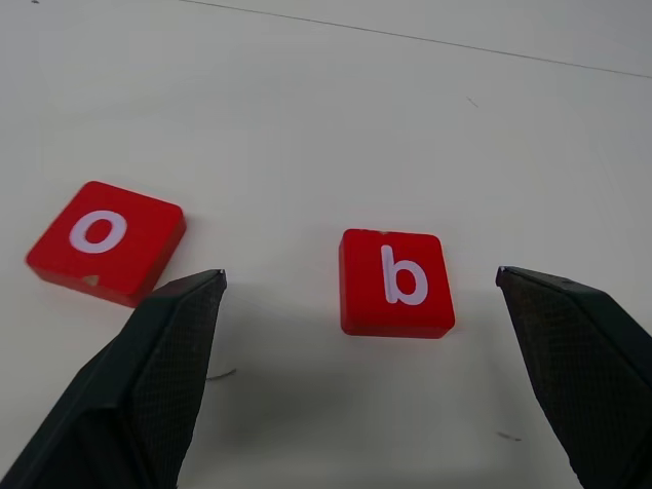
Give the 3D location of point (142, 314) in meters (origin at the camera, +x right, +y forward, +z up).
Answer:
(-0.032, 0.070, -0.012)

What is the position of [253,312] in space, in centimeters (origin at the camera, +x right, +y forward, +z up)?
(-2.1, 11.9, -2.0)

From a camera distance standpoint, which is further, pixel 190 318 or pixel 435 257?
pixel 435 257

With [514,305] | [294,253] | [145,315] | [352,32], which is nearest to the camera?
[145,315]

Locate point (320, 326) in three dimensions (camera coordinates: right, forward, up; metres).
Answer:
(-0.002, 0.122, -0.025)

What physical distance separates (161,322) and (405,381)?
0.075m

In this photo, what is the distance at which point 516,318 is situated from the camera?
96 mm

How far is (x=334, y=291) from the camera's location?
0.423ft

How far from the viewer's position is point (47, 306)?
0.362 feet

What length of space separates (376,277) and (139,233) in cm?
6.8

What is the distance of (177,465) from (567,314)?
7.6 cm

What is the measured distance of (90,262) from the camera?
4.11 inches

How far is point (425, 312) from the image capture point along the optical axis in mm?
113

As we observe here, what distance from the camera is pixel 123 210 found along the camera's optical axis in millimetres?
115

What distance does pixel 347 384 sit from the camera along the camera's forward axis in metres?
0.113

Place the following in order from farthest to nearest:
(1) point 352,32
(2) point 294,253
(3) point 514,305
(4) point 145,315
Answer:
(1) point 352,32, (2) point 294,253, (3) point 514,305, (4) point 145,315

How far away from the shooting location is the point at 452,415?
0.370ft

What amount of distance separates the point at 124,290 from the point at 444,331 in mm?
87

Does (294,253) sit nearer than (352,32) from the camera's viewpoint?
Yes

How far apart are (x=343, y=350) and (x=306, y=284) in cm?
2.4

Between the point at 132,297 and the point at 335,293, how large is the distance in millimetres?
58

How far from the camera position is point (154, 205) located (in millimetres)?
117

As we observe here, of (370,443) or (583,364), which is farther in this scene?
(370,443)
